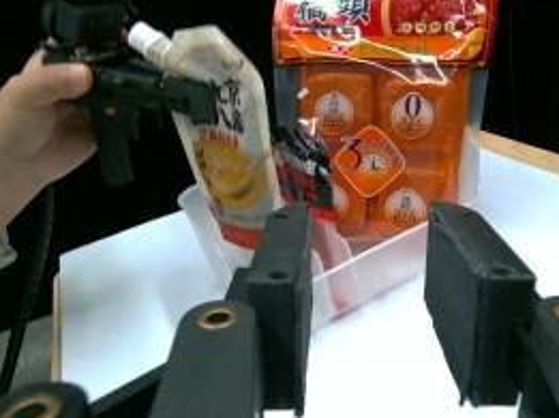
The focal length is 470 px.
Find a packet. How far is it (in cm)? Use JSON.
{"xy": [384, 24], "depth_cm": 38.8}
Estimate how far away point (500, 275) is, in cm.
7.6
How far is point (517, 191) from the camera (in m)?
0.485
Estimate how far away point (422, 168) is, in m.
0.400
